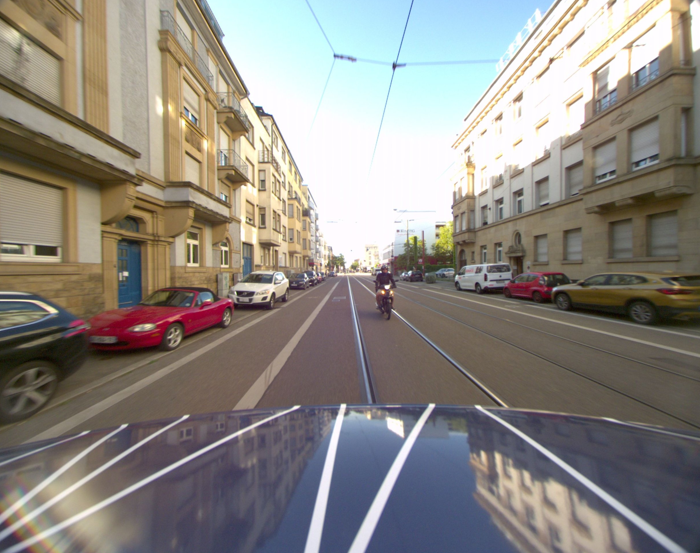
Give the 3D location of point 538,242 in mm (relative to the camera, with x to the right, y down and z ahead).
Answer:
(12543, -2239, 17754)

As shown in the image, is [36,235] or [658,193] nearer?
[36,235]

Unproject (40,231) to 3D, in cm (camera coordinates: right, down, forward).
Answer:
(-750, -108, 614)

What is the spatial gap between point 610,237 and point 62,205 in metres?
20.8

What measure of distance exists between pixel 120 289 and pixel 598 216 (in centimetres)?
2118

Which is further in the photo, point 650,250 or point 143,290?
point 650,250

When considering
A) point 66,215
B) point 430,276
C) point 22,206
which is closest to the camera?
point 22,206

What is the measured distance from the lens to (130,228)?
9.61 m

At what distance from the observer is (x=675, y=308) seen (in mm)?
7089

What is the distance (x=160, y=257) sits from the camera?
10.3 meters

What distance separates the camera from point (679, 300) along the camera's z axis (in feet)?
23.4

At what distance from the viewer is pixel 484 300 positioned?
14292 mm

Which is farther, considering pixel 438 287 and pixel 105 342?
pixel 438 287

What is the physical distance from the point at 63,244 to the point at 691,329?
55.6ft

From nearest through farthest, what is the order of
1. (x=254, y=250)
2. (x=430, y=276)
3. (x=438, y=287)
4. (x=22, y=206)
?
(x=22, y=206) < (x=254, y=250) < (x=438, y=287) < (x=430, y=276)

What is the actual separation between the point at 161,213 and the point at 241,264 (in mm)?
8011

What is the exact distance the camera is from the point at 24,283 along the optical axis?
5.66 metres

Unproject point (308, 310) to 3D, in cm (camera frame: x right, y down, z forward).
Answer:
(-183, 148, 1147)

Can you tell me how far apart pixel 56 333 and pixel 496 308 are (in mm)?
13224

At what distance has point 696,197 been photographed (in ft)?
31.6

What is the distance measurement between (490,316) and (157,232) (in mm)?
13030

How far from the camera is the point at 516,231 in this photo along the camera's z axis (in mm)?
19722

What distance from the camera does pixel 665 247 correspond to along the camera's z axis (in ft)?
35.5
